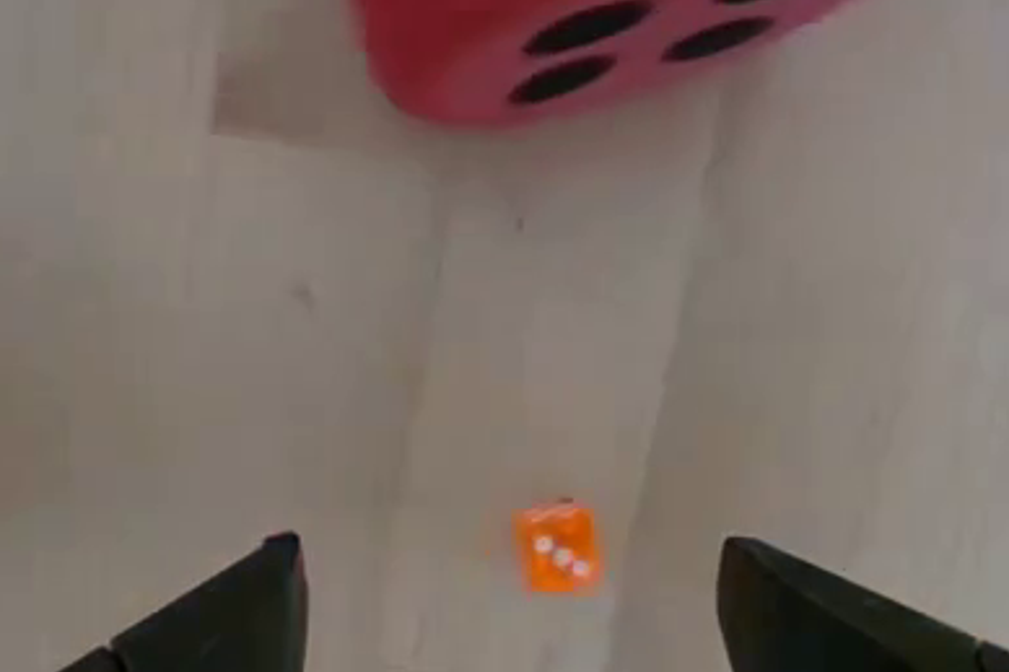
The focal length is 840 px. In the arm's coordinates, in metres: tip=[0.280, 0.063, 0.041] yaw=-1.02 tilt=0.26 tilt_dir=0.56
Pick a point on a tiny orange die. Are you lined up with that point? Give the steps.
Tiny orange die: at (556, 546)
Spot straight below the gripper: (498, 495)
Offset right in the picture ~ 0.012 m
Offset up in the picture ~ -0.010 m
Picture right, in the arm's axes = (cos(yaw), sin(yaw)) = (cos(-1.02), sin(-1.02)) = (0.523, -0.852)
Picture up, in the arm's axes = (-sin(yaw), cos(yaw)) = (0.852, 0.523)
Move = offset right * picture right + offset up * picture up = 0.012 * (0.523, -0.852) + (-0.010) * (0.852, 0.523) = (-0.002, -0.015) m
New position = tip + move = (0.280, 0.063) + (-0.002, -0.015) = (0.278, 0.048) m
Length of the move = sqrt((-0.002)**2 + (-0.015)**2) = 0.015 m
Lined up (within 0.02 m)? 0.015 < 0.02, so yes
